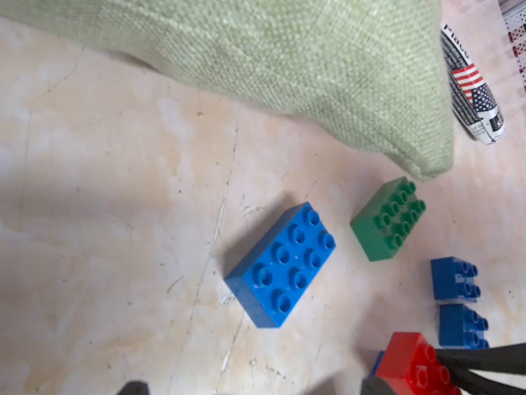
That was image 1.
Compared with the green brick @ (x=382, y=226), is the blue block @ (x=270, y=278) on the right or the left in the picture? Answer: left
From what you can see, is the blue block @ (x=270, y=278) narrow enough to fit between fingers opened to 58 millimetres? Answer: Yes
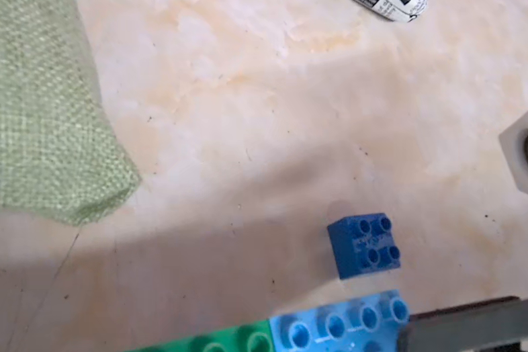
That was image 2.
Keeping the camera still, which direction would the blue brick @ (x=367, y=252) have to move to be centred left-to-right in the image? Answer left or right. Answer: left
